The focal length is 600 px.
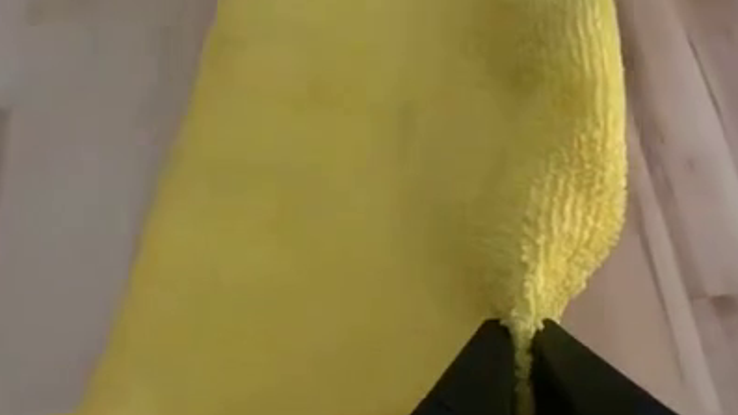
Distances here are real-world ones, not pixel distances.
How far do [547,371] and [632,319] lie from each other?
137mm

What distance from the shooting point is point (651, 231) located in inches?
8.53

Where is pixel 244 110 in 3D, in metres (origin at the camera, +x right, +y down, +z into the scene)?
(-0.039, -0.031, 0.208)

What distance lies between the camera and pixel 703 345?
0.20m

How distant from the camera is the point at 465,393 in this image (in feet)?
0.24

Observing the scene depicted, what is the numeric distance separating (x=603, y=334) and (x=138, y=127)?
167mm

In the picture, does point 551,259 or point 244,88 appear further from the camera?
point 244,88

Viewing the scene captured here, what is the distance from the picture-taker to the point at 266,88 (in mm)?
211

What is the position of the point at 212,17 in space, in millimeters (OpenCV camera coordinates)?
(-55, -68, 233)

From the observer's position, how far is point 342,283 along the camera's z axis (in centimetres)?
18.1

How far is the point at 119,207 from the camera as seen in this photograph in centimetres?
19.5

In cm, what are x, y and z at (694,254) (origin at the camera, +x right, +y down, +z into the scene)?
(12.4, 1.7, 21.5)

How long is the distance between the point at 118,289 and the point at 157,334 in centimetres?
1.9

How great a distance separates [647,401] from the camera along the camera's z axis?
68 millimetres

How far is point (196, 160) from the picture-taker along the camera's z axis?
0.20 m

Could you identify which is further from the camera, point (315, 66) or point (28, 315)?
point (315, 66)

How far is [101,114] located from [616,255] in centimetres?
18.0

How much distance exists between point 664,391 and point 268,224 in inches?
5.54

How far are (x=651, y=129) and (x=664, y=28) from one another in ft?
0.20

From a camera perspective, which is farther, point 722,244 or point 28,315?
point 722,244

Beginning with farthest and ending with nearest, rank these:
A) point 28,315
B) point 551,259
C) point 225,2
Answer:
point 225,2 > point 28,315 > point 551,259

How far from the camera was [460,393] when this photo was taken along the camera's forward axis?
7.3 centimetres

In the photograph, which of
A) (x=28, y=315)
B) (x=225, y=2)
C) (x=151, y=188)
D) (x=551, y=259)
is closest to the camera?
(x=551, y=259)
